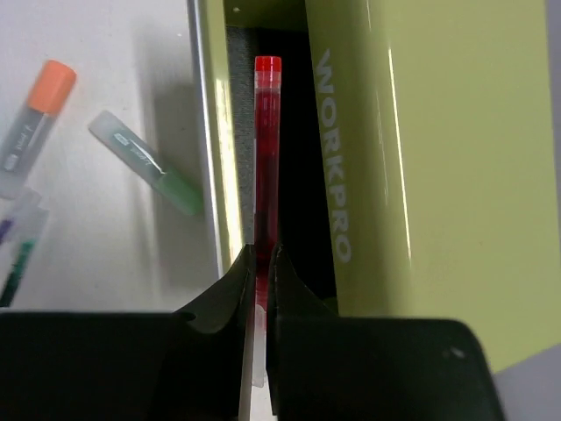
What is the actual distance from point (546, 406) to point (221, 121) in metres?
0.525

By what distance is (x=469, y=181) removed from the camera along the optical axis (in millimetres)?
193

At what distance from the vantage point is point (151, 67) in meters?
0.319

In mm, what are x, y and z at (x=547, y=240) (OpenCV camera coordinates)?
(173, 16, 220)

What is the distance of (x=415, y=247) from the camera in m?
0.179

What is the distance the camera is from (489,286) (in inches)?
7.87

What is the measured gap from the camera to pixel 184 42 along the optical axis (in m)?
0.330

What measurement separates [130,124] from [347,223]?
22.5 cm

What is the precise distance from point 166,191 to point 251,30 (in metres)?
0.155

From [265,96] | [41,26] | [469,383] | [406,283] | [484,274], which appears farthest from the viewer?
[41,26]

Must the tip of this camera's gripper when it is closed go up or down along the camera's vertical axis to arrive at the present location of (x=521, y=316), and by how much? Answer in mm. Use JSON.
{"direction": "down", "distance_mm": 46}

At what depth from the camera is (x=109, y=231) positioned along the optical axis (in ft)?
1.010

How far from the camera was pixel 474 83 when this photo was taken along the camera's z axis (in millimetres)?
194

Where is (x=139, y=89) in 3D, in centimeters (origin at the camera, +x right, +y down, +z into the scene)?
(-13.0, -11.7, 31.5)

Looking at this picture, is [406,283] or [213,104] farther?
[213,104]

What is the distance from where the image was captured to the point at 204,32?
20.1 centimetres

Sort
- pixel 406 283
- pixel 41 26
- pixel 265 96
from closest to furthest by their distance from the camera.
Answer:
1. pixel 265 96
2. pixel 406 283
3. pixel 41 26

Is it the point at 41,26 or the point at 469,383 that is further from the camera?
the point at 41,26

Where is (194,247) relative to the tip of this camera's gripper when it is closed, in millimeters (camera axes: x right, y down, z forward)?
(-79, 15, 188)

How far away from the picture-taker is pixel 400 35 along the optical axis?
17.5 centimetres

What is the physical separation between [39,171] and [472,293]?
1.105 feet

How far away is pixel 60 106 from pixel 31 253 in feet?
0.413

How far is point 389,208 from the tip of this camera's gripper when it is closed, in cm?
7.2

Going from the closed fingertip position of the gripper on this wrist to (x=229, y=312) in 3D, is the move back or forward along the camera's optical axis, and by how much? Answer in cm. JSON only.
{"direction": "back", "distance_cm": 7.1}

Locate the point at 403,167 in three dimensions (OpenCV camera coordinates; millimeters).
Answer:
(64, -25, 178)

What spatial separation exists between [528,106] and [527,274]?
0.105m

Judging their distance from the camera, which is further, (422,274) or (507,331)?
(507,331)
